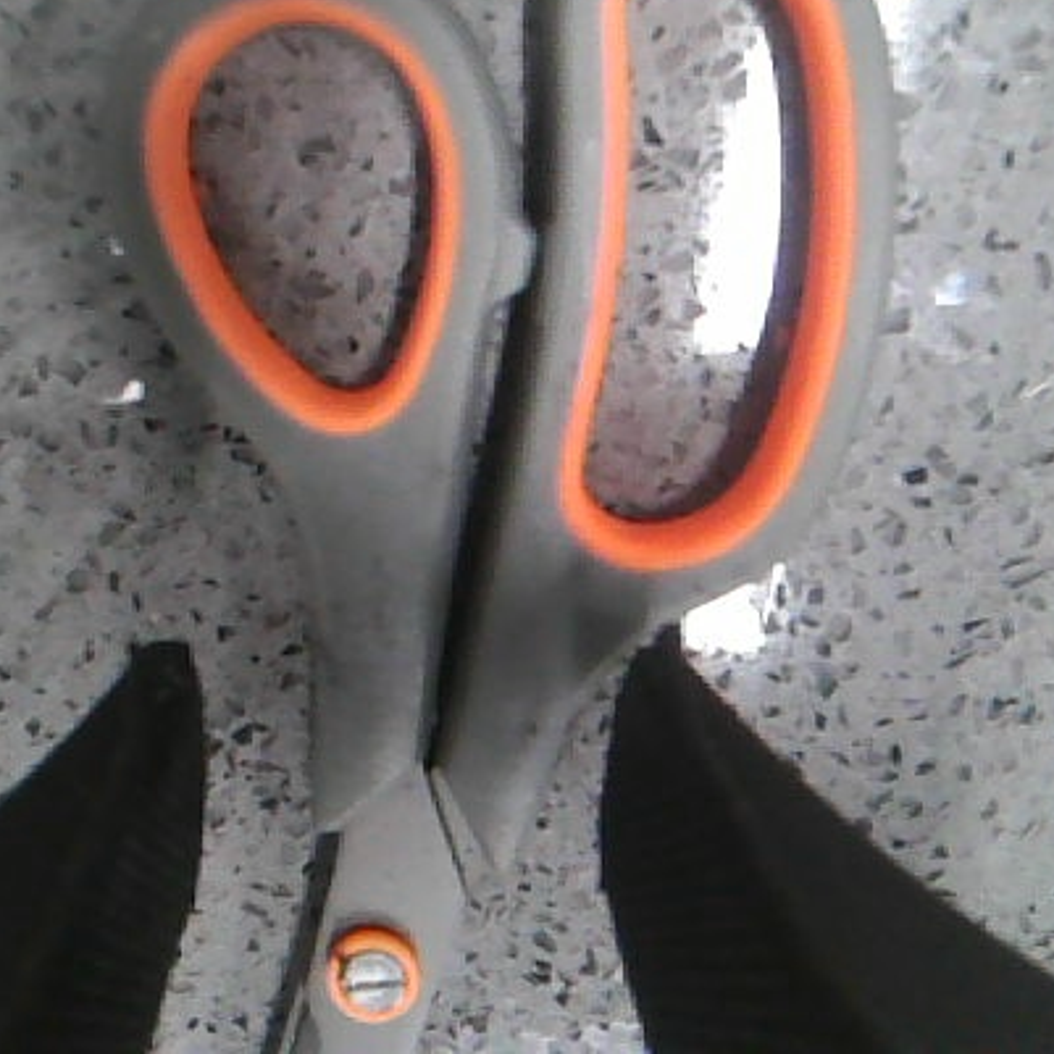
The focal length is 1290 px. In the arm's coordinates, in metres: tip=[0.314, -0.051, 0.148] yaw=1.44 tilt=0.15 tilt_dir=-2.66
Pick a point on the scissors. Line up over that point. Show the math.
Scissors: at (490, 316)
Going straight down, the gripper lands at: (421, 642)
Error right in the picture ≈ 0.005 m
Error up in the picture ≈ 0.034 m
Picture right, in the arm's axes = (cos(yaw), sin(yaw)) = (cos(1.44), sin(1.44)) = (0.130, 0.991)
Picture up, in the arm's axes = (-sin(yaw), cos(yaw)) = (-0.991, 0.130)
Move = error right × picture right + error up × picture up = 0.005 × (0.130, 0.991) + 0.034 × (-0.991, 0.130) = (-0.033, 0.009) m
Goal = tip + move = (0.314, -0.051) + (-0.033, 0.009) = (0.281, -0.042) m
Length of the move = √((-0.033)² + 0.009²) = 0.034 m
Already lined up (within 0.02 m)? 0.034 ≥ 0.02, so no
